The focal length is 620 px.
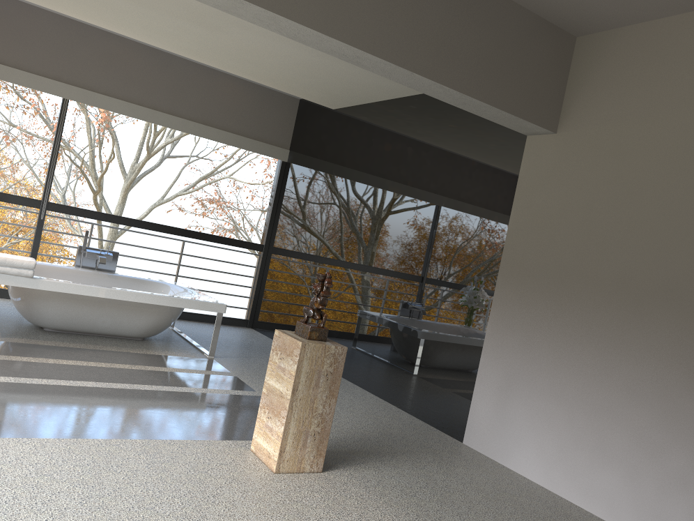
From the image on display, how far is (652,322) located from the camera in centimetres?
350

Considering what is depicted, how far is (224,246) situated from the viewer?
31.2ft

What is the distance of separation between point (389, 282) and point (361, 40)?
8.75 feet

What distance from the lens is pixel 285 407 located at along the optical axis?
3.23m

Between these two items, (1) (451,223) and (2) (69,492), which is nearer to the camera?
(2) (69,492)

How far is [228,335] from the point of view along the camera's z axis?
7.05 m

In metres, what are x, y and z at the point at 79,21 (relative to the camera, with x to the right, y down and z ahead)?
(-2.81, -2.50, 6.49)

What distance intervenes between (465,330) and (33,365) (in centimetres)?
311

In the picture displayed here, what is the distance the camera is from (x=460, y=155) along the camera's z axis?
5.12m

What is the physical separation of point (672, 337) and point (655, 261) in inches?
17.7

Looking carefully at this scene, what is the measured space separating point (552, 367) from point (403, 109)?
9.81 ft

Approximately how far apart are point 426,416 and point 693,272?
2.34 metres

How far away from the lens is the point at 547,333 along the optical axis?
13.4ft

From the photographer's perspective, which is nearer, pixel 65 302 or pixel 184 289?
pixel 65 302

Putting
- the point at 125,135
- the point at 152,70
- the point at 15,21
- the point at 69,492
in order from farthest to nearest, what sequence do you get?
the point at 125,135 → the point at 152,70 → the point at 15,21 → the point at 69,492

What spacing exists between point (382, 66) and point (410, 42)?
213 mm

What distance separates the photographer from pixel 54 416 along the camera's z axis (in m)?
3.39

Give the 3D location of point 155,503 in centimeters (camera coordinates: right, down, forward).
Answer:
(-81, 102, 262)

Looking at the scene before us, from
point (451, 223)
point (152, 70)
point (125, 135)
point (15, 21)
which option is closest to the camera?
point (451, 223)

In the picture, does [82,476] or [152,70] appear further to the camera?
[152,70]

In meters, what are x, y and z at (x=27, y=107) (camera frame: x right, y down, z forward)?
(-9.26, -4.43, 17.94)

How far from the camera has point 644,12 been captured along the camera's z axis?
3.75 metres

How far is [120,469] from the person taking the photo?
113 inches
